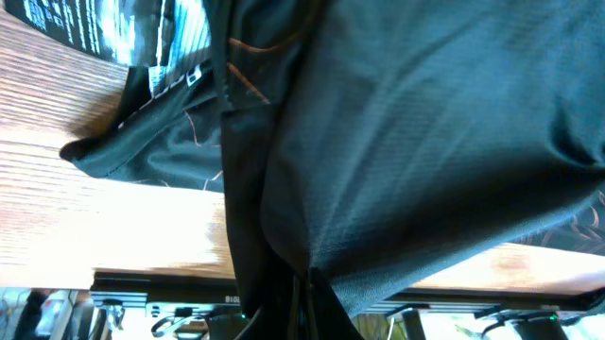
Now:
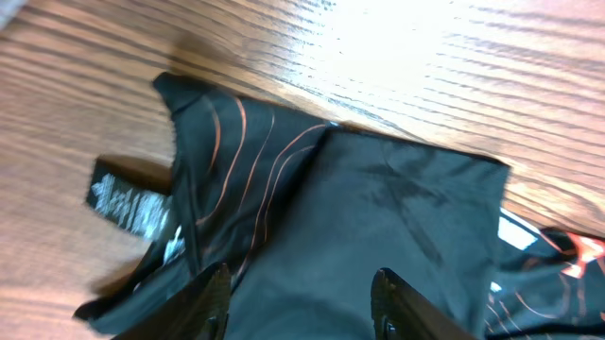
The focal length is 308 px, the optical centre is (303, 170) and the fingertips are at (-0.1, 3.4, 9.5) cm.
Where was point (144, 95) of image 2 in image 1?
out of view
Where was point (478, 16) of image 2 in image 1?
out of view
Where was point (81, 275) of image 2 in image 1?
[56, 114]
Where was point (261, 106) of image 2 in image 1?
out of view
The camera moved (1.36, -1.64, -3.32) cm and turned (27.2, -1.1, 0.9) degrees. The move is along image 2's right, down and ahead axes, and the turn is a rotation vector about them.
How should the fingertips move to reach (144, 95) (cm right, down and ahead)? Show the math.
Same point in image 1: out of view, so can't triangulate
Depth by eye ≈ 14.5 cm
Right of the camera = (x - centre x) · depth / focal length = (144 - 303) · 14.5 / 308 = -7.5 cm
Down from the camera = (y - centre y) · depth / focal length = (95 - 170) · 14.5 / 308 = -3.5 cm
Offset = (right, down, depth) - fingertips = (-7.5, -3.5, 14.5) - (-0.1, 3.4, 9.5) = (-7.4, -6.9, 5.0) cm
Between the fingers? no
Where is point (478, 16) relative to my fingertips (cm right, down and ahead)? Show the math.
Same point in image 1: out of view, so can't triangulate
Depth by eye ≈ 14.2 cm
Right of the camera ≈ 8.2 cm
Down from the camera ≈ -7.2 cm
Offset = (right, down, depth) - fingertips = (8.2, -7.2, 14.2) - (-0.1, 3.4, 9.5) = (8.3, -10.6, 4.7) cm
Between the fingers? no
